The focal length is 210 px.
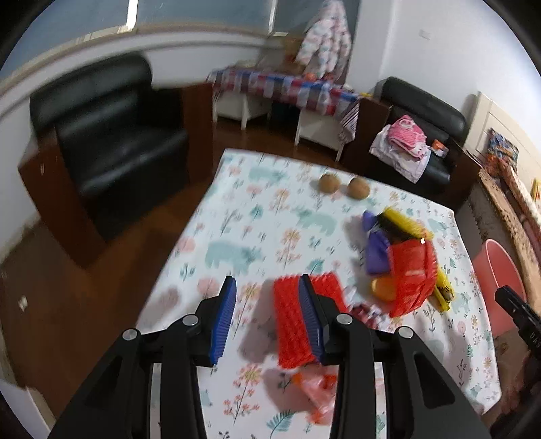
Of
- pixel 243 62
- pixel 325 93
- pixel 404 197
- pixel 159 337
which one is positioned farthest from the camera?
pixel 243 62

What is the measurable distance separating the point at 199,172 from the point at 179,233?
37.1cm

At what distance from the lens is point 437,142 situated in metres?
1.077

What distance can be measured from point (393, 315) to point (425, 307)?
0.073 m

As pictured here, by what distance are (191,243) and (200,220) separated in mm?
38

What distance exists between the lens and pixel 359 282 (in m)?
0.227

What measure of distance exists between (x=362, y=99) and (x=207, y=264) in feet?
4.345

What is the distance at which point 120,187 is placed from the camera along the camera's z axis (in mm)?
657

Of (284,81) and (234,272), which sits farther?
(284,81)

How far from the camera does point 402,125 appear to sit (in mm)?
1103

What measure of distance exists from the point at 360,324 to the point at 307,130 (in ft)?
5.272

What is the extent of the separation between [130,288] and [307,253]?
0.727m

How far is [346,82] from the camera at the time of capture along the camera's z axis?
145.3 centimetres

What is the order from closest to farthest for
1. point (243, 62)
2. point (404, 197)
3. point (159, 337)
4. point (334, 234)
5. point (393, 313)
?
1. point (159, 337)
2. point (393, 313)
3. point (334, 234)
4. point (404, 197)
5. point (243, 62)

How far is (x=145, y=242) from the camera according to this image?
796mm

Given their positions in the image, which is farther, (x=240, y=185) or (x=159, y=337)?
(x=240, y=185)

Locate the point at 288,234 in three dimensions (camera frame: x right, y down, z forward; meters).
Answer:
(0.025, 0.007, 0.264)

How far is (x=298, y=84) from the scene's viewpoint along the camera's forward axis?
1178 millimetres

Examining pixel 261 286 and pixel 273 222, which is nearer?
pixel 261 286

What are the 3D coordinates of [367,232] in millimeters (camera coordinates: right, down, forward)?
(141, 4, 274)

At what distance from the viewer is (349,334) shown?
66mm

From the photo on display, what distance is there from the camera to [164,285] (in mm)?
189

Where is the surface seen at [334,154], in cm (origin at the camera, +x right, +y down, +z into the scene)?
(51.6, -58.3, 150.8)
